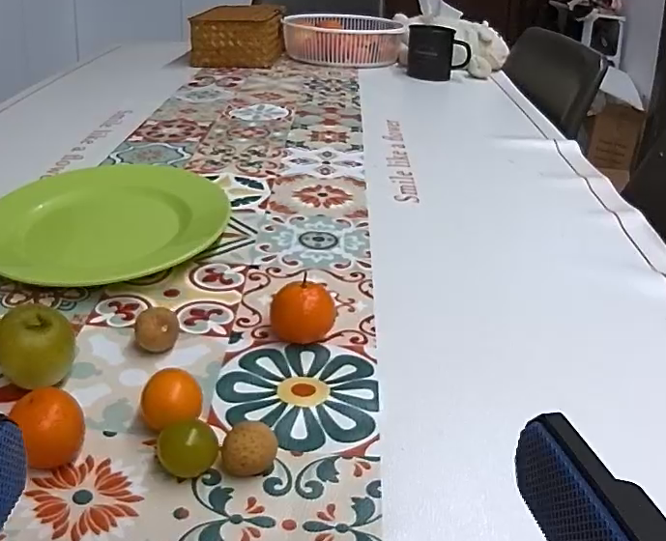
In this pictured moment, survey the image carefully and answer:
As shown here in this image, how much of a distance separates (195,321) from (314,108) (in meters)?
0.526

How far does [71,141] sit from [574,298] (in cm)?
59.8

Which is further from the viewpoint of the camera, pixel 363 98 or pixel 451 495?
pixel 363 98

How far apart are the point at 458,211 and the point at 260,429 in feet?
1.133

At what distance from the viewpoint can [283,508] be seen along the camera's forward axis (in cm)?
26.2

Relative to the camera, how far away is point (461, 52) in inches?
41.10

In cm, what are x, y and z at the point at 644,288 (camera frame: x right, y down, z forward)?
(26.2, 1.8, 45.3)

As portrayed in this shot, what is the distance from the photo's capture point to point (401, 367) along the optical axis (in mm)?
357

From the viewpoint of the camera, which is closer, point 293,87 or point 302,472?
point 302,472

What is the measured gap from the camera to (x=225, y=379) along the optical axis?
33.8 centimetres

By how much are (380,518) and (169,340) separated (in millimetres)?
165

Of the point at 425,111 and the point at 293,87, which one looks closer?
the point at 425,111

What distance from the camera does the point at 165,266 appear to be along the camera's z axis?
40.3 cm

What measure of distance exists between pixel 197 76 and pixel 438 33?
17.40 inches

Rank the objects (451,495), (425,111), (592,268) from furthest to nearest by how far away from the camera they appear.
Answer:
1. (425,111)
2. (592,268)
3. (451,495)

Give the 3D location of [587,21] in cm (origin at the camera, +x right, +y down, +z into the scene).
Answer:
(97.3, -90.7, 195.1)

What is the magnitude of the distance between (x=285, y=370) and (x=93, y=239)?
21.9 cm

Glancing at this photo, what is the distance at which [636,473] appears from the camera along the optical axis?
28.5 cm

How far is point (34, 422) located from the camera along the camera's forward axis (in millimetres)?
252

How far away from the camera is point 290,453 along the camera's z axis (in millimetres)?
293

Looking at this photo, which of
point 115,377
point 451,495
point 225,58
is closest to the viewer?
point 451,495

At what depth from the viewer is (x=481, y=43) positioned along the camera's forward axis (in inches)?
44.43

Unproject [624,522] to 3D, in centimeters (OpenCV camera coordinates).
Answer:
(4.5, 3.8, 7.7)
